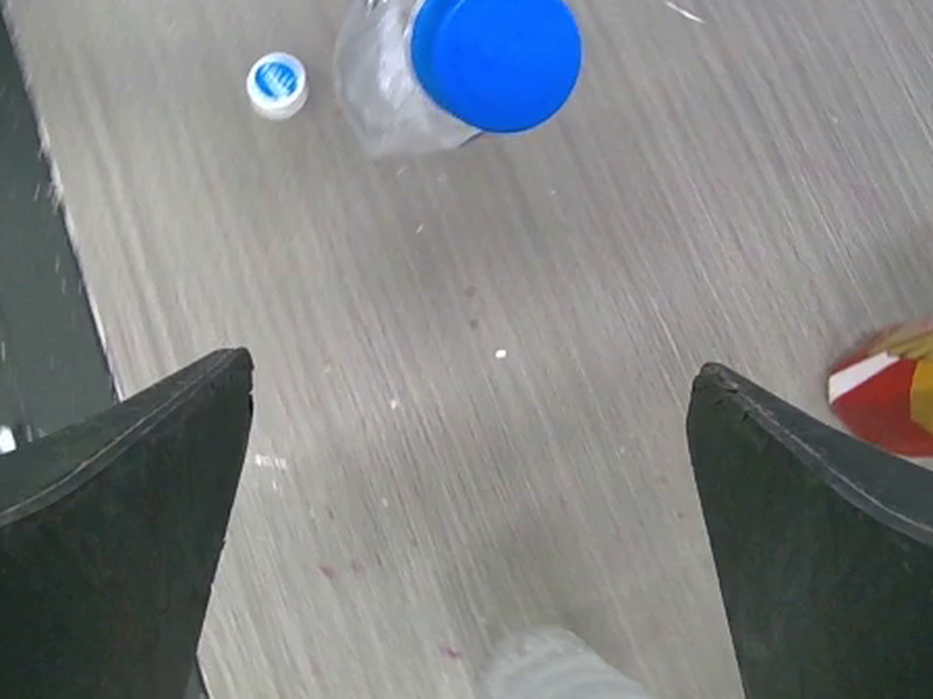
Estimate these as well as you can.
Query: If this photo were rotated 90 degrees clockwise, would the dark blue cap seen at (498, 42) be above or below the white cap seen at (276, 79)?
Result: Below
Query: If a tool must reach the white cap seen at (276, 79) from the side facing the dark blue cap seen at (498, 42), is that right or left, from the camera's view?
Result: Right
